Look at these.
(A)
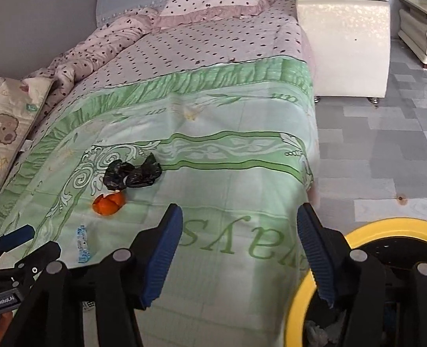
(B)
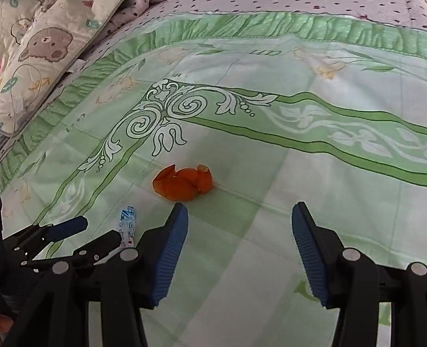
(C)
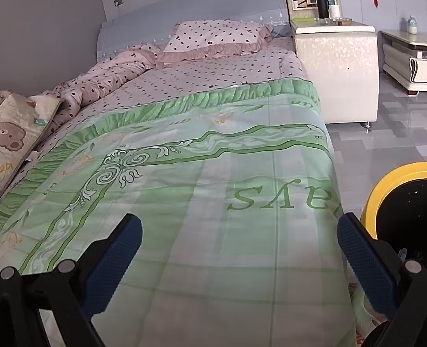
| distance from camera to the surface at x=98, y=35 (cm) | 222.2 |
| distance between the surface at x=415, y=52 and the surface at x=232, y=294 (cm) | 207.5 |
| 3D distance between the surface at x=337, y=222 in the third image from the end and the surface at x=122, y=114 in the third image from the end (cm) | 82.5 |
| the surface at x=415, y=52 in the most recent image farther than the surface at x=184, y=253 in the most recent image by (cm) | 88.3 |
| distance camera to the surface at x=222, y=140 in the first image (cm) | 48.0 |
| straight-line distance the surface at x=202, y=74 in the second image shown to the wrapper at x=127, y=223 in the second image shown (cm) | 32.3 |
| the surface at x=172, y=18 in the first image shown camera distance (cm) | 142.1 |
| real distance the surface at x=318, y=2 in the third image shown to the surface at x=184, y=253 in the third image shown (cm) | 198.2 |
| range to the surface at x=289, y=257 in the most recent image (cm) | 27.5 |
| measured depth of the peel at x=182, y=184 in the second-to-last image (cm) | 27.5 |
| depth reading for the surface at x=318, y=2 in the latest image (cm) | 140.9 |
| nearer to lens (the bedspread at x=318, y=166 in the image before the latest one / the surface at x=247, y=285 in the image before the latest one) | surface at x=247, y=285 in the image before the latest one |
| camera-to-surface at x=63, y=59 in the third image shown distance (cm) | 184.2 |
